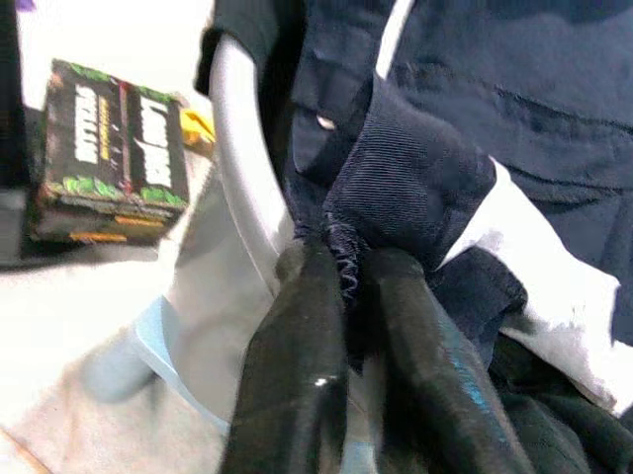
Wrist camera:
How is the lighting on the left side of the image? Very bright and overexposed.
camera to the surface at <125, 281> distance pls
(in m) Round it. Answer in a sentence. The depth is 0.66m.
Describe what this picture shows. A dark gripper pinches a fold of navy fabric with white trim, beside a curved pale rim and a small printed box on a light surface.
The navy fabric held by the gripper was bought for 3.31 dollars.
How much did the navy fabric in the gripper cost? The navy fabric cost 3.31 dollars.
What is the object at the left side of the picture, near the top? It is a small dark box with white lettering and green and orange decoration.
